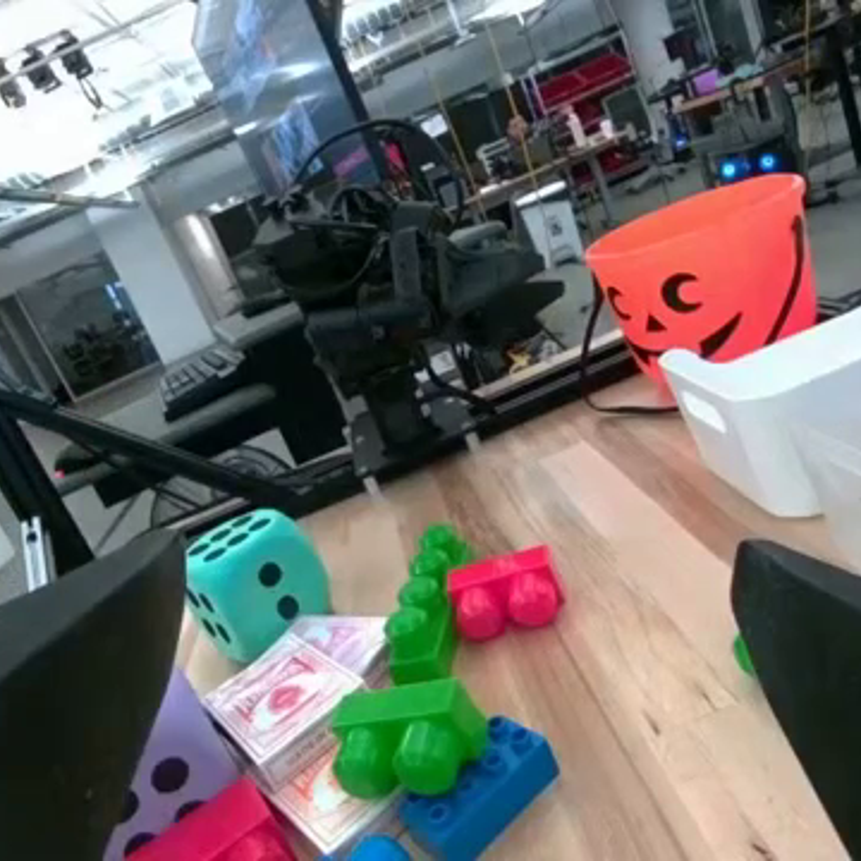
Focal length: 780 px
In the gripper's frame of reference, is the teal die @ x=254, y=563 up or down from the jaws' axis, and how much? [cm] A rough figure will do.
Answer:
down by 21 centimeters
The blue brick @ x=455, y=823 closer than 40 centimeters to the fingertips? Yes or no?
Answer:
yes
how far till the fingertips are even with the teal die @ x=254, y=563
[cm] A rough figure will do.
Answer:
36 centimeters
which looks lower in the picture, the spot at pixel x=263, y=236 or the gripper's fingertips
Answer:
the gripper's fingertips
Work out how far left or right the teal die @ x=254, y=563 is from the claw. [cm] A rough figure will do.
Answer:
left by 10 centimeters
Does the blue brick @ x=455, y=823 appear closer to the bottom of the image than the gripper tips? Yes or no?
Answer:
yes
